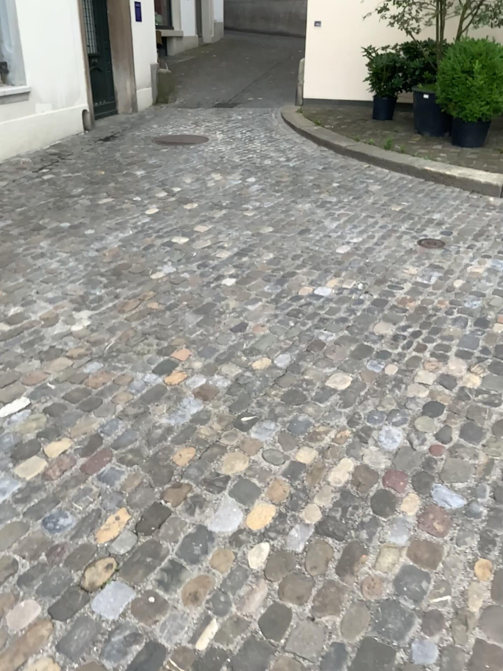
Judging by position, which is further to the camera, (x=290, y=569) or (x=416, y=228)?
(x=416, y=228)

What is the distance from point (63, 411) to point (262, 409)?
0.80m

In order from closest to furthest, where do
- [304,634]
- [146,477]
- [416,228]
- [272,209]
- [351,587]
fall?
[304,634] < [351,587] < [146,477] < [416,228] < [272,209]

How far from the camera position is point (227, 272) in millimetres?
3426

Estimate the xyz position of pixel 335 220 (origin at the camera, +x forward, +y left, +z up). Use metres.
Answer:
(4.27, -0.65, 0.82)

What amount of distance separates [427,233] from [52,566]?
3.36m

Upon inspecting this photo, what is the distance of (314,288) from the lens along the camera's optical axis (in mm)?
3240

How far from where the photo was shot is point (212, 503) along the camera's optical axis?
183 centimetres

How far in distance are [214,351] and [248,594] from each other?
4.16 ft

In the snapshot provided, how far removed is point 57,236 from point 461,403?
2.96 metres

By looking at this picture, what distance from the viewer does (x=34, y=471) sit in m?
1.95

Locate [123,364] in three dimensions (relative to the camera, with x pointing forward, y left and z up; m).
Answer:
(2.53, 0.57, -0.16)

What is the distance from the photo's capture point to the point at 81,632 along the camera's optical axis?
1.45 metres

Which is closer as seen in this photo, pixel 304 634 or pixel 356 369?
pixel 304 634

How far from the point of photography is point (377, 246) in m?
3.82

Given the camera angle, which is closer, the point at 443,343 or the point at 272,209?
the point at 443,343

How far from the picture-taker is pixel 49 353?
262cm

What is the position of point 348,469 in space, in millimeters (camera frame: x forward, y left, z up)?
(1973, -345, -496)

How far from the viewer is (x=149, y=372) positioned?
248 cm

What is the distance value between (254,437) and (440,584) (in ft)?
2.67

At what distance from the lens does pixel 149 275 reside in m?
3.39

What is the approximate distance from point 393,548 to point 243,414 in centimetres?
78

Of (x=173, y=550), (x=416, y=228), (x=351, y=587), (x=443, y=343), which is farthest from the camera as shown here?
(x=416, y=228)
